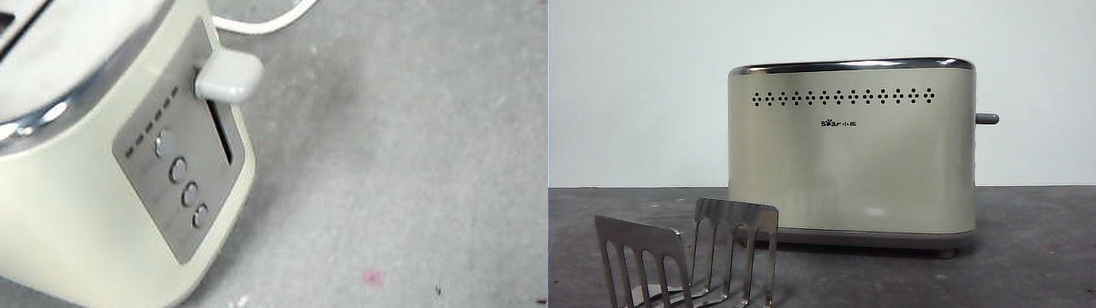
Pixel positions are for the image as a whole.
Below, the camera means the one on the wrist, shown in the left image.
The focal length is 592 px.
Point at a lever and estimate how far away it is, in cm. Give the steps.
Position in the image: (227, 75)
Endpoints: (202, 69), (256, 84)
Apparent span = sqrt((256 - 202)**2 + (84 - 69)**2) = 56 px
Actual span ~ 2.8 cm
Distance from the camera = focal length * actual span / apparent span = 592 * 2.8 / 56 = 29.6 cm
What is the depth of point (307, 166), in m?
0.410
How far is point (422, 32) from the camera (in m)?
0.455
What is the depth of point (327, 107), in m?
0.435
